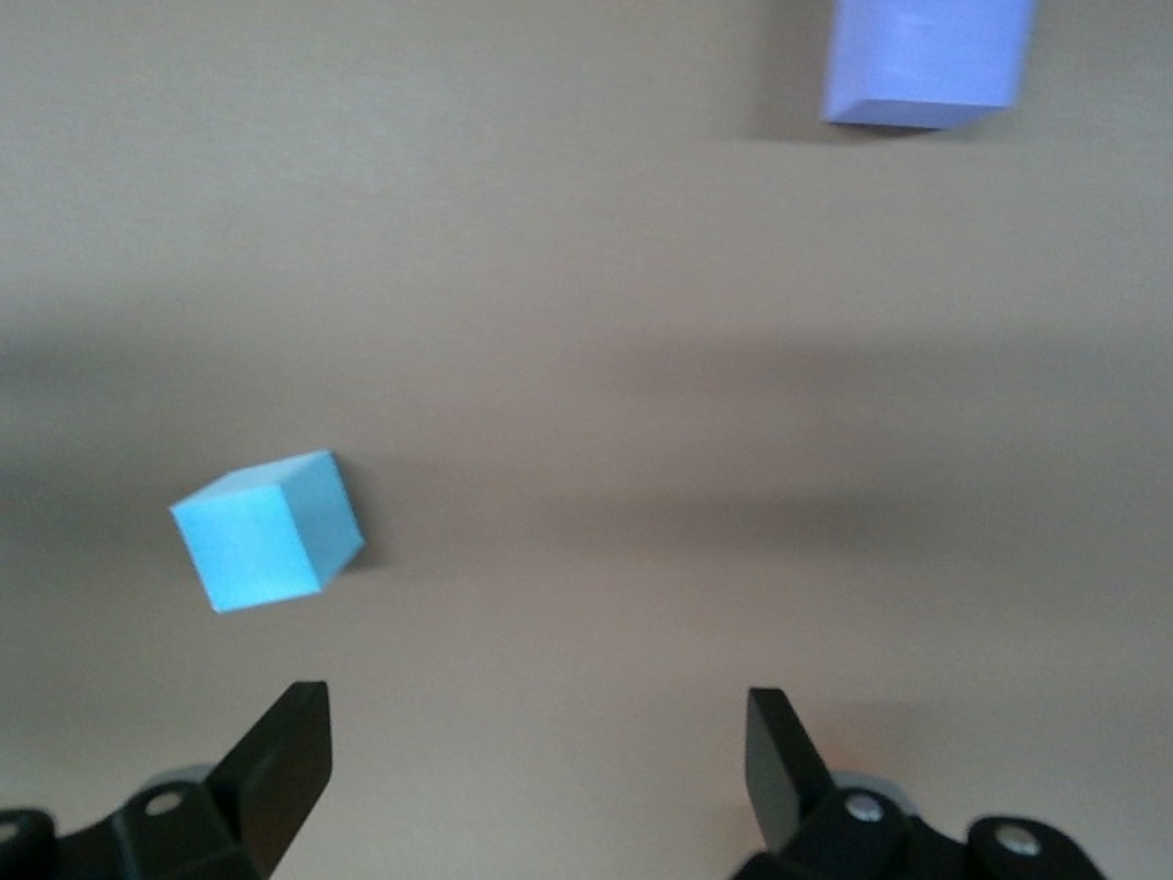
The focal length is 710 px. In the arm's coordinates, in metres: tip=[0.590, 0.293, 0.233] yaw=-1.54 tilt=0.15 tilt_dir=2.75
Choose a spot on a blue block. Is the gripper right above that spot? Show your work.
Blue block: pixel (270, 530)
Going straight down, the gripper lands at: (593, 442)
Error right in the picture ≈ -0.160 m
Error up in the picture ≈ -0.030 m
Picture right, in the arm's axes = (cos(yaw), sin(yaw)) = (cos(-1.54), sin(-1.54)) = (0.031, -1.000)
Picture up, in the arm's axes = (-sin(yaw), cos(yaw)) = (1.000, 0.031)
Move = error right × picture right + error up × picture up = -0.160 × (0.031, -1.000) + (-0.030) × (1.000, 0.031) = (-0.035, 0.159) m
New position = tip + move = (0.590, 0.293) + (-0.035, 0.159) = (0.555, 0.452) m
Distance to move = √((-0.035)² + 0.159²) = 0.163 m
Lined up (within 0.02 m)? 0.163 ≥ 0.02, so no
